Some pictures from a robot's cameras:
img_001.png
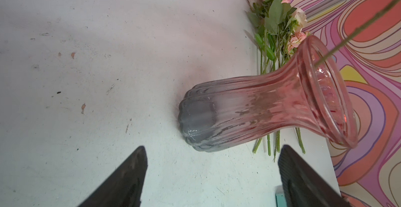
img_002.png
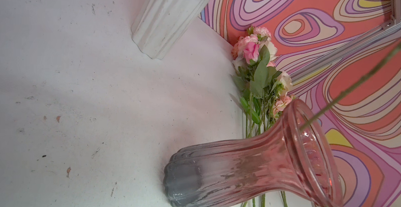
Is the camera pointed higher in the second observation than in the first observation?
yes
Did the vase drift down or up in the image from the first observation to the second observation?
down
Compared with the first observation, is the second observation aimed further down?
no
